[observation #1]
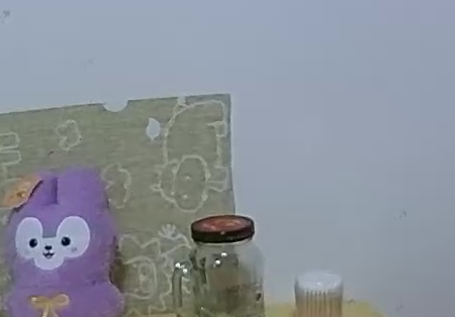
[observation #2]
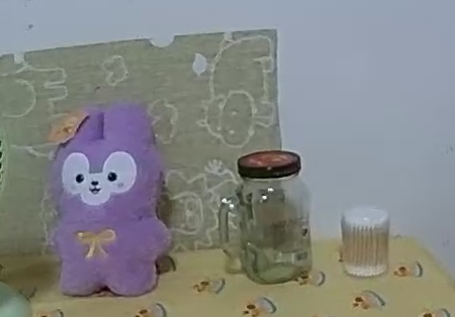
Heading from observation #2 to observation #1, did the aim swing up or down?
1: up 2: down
1
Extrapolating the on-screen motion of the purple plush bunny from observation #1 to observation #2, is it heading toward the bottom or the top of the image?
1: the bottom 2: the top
2
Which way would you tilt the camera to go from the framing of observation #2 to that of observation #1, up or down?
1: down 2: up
2
